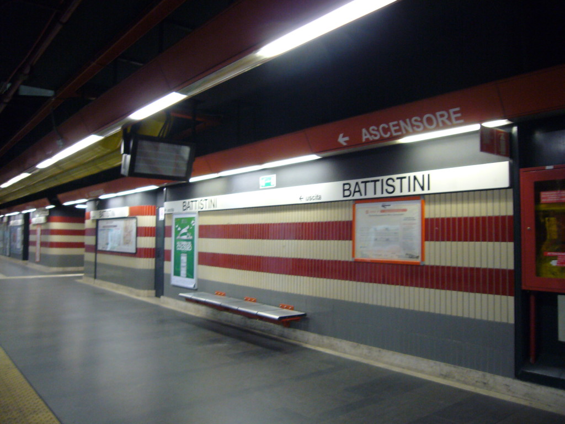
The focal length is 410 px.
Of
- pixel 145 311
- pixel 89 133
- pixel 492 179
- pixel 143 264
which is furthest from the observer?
pixel 143 264

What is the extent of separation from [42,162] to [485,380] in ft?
25.0

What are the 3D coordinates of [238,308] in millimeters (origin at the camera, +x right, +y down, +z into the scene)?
(-638, 1392, 5906)

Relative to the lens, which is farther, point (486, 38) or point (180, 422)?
point (486, 38)

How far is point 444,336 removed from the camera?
13.4 ft

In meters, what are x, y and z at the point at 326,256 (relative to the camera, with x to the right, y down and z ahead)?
(0.58, 0.59, 5.36)

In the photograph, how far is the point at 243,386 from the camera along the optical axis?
156 inches

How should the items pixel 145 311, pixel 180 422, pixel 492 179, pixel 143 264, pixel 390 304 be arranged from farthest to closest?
1. pixel 143 264
2. pixel 145 311
3. pixel 390 304
4. pixel 492 179
5. pixel 180 422

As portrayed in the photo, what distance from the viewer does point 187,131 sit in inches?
331

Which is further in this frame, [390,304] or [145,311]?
[145,311]

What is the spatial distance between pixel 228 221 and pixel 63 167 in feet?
15.4

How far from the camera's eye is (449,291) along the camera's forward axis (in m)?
4.09

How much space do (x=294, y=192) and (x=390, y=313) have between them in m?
2.13

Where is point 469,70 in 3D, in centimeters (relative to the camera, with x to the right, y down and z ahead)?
(186, -141, 409)

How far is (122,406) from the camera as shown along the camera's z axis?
3521 mm

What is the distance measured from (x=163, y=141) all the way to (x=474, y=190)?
429 cm

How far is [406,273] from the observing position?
447 centimetres

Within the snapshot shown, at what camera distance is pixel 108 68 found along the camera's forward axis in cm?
627

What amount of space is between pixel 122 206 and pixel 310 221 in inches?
272

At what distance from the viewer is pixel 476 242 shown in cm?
392

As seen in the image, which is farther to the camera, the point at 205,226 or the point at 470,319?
the point at 205,226

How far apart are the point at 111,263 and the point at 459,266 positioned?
9778 mm

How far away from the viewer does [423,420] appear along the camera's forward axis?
320cm
